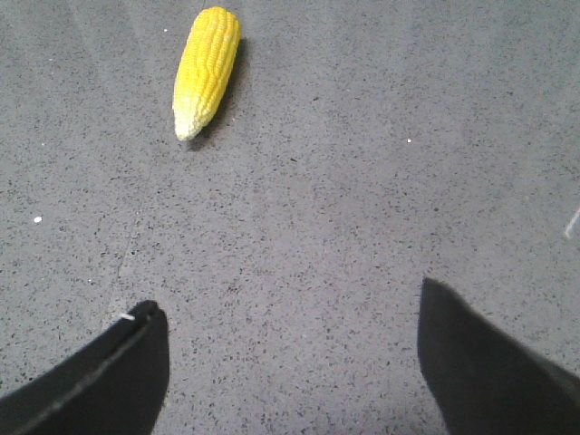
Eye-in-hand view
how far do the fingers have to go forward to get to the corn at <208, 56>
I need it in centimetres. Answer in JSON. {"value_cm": 34.9}
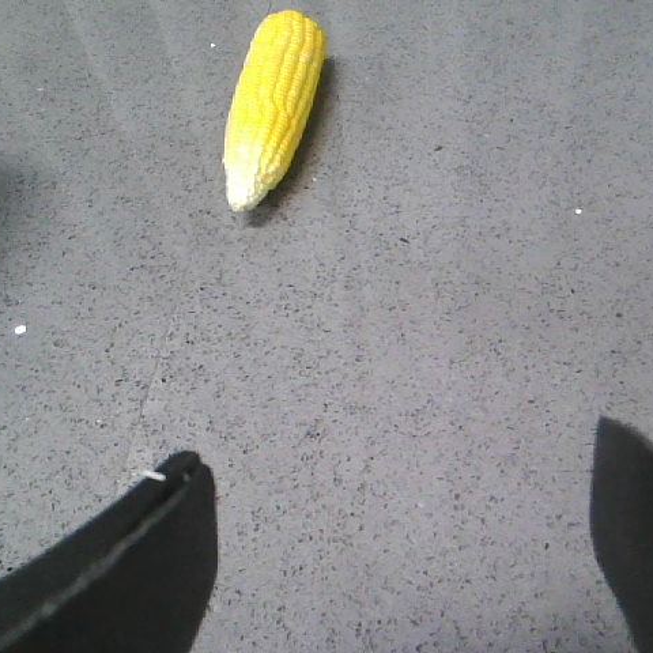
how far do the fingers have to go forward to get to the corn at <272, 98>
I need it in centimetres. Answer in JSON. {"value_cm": 33.7}
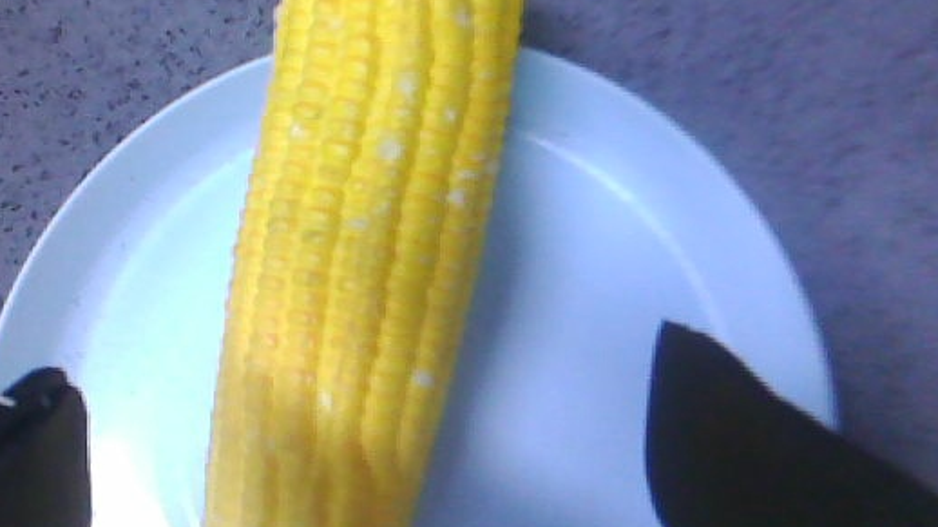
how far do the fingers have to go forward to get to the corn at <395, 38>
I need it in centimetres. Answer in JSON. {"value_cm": 6.9}
